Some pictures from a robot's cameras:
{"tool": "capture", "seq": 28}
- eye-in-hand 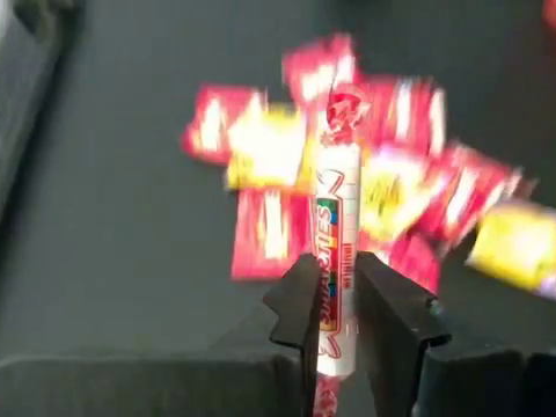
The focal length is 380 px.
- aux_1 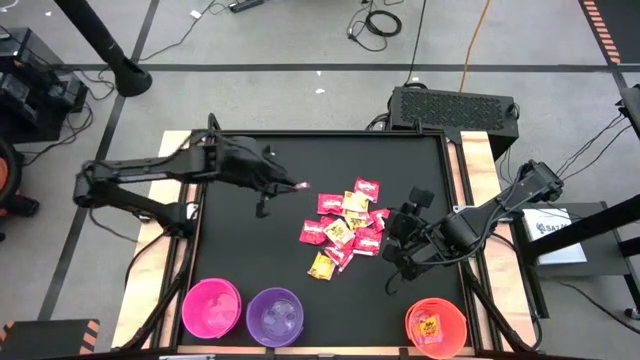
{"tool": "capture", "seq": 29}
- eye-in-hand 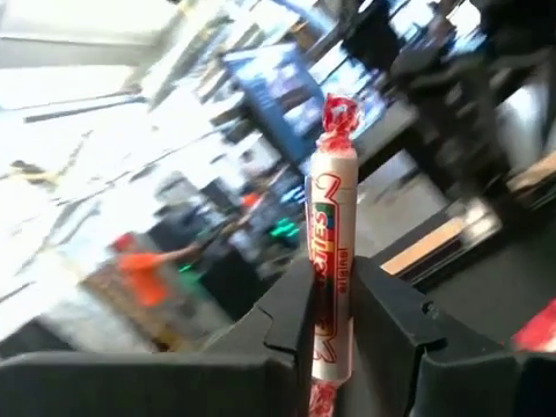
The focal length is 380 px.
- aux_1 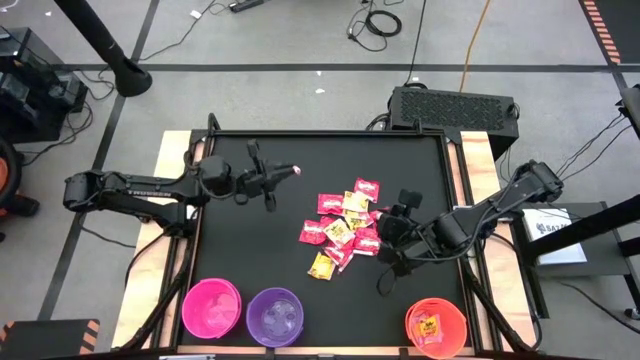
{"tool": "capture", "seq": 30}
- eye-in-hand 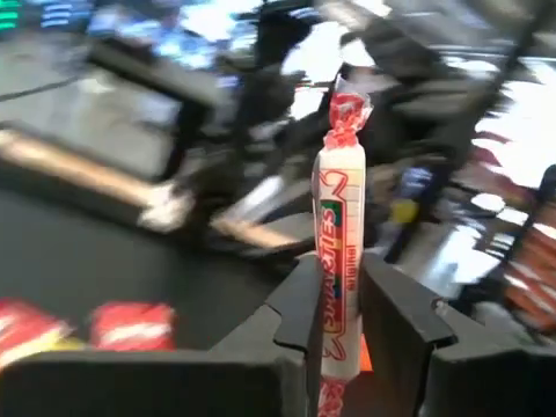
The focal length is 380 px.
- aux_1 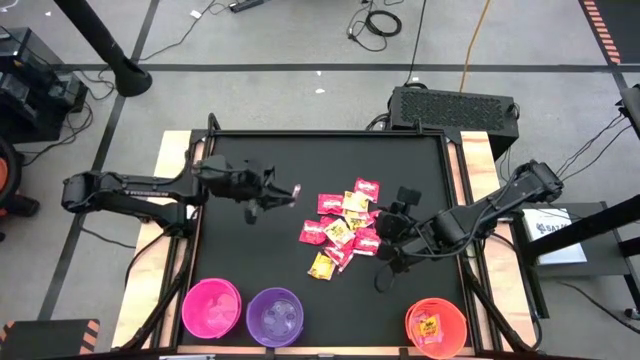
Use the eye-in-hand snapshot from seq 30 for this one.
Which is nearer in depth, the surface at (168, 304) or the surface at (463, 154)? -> the surface at (463, 154)
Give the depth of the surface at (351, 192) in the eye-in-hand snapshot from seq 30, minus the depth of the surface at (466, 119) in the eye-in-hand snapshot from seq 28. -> -10.9 inches
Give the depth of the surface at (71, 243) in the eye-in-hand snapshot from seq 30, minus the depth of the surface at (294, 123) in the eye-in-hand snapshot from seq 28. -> 6.2 inches
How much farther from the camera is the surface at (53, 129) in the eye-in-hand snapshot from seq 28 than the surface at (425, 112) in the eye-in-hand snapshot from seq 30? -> 4.0 inches
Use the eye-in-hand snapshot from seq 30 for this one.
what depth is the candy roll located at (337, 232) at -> 3.8 inches
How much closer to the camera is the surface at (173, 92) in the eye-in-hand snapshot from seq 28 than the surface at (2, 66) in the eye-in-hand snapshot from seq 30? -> 113.3 inches
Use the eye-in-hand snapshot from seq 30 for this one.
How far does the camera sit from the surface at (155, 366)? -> 1.4 inches
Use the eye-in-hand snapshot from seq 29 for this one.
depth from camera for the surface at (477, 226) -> 24.7 inches
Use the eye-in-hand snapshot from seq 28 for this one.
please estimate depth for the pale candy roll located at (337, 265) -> 3.8 inches
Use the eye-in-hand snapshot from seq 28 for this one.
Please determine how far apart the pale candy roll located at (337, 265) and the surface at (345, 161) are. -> 1.1 inches
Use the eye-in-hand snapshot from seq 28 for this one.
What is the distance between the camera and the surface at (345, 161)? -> 3.7 inches
